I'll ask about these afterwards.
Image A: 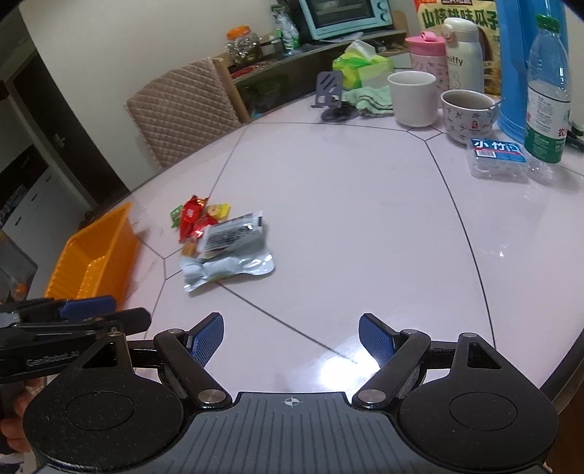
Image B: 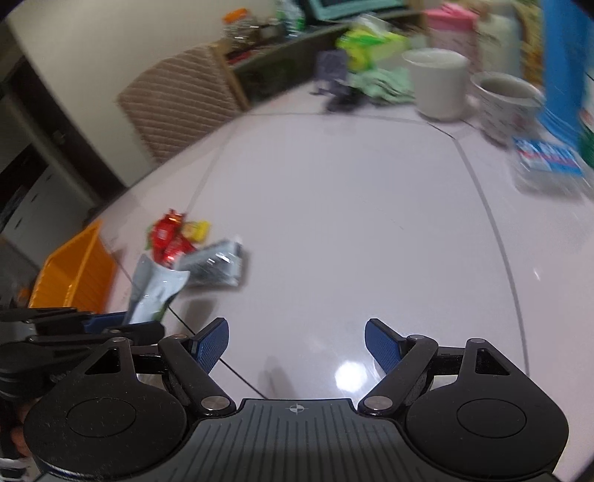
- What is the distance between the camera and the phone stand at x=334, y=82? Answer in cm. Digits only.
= 36.5
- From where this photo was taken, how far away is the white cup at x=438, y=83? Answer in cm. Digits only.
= 25.8
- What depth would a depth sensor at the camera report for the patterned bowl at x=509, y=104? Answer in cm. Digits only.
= 19.0
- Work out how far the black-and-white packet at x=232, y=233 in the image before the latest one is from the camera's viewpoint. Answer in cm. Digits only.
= 32.9
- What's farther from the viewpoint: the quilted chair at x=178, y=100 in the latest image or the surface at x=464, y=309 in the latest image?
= quilted chair at x=178, y=100 in the latest image
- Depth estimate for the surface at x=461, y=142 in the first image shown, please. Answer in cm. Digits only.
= 32.6
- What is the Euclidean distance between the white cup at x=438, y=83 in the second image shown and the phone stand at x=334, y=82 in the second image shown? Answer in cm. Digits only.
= 16.8
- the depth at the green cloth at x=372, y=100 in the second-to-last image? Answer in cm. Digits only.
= 44.0
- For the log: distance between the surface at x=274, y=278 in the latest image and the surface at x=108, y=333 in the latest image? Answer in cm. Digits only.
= 15.1
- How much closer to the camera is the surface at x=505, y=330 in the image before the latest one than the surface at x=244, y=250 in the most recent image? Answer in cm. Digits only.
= 11.0
